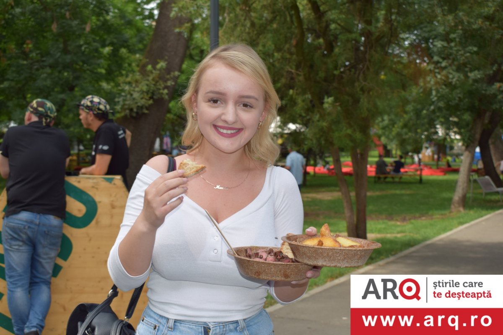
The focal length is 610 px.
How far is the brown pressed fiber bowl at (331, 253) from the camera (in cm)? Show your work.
Endpoints: (281, 239), (381, 246)
Physical size: about 35.0 cm
Size in the image = sqrt((381 - 281)^2 + (246 - 239)^2) = 100 px
Depth = focal length * physical size / size in the image = 610 * 35.0 / 100 = 213.5 cm
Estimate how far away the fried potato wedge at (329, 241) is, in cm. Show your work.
Endpoints: (320, 237), (340, 246)
Physical size: about 8.2 cm
Size in the image = sqrt((340 - 320)^2 + (246 - 237)^2) = 22 px
Depth = focal length * physical size / size in the image = 610 * 8.2 / 22 = 227.4 cm
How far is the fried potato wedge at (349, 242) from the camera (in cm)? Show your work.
Endpoints: (335, 239), (361, 246)
Physical size: about 9.8 cm
Size in the image = sqrt((361 - 335)^2 + (246 - 239)^2) = 27 px
Depth = focal length * physical size / size in the image = 610 * 9.8 / 27 = 221.4 cm
